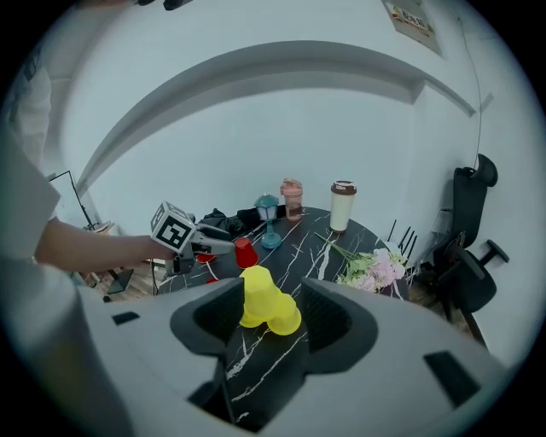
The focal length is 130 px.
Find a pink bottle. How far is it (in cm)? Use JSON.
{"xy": [291, 189], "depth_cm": 53.1}
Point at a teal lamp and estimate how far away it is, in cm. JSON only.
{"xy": [266, 204], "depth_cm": 37.1}
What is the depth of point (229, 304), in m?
0.08
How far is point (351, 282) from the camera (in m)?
0.25
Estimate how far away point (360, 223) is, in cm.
75.9
